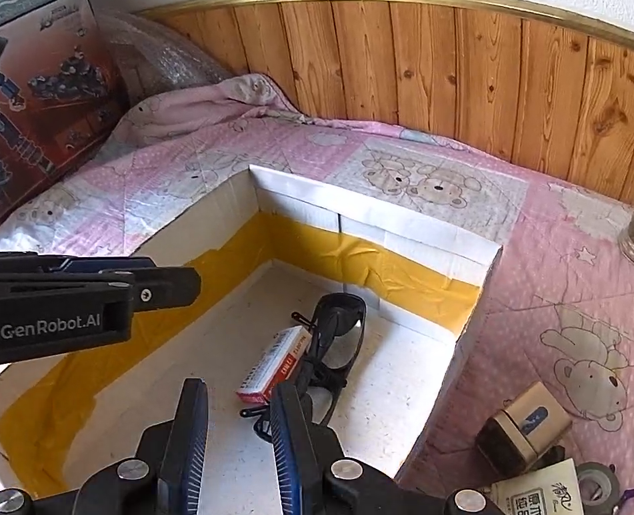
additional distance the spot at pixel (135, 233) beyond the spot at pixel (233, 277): 118 mm.
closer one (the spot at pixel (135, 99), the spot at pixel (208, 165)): The spot at pixel (208, 165).
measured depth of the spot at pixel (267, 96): 682 mm.
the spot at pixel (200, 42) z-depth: 677 mm.
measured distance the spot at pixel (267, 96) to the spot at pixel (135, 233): 347 mm.
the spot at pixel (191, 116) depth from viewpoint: 667 mm.
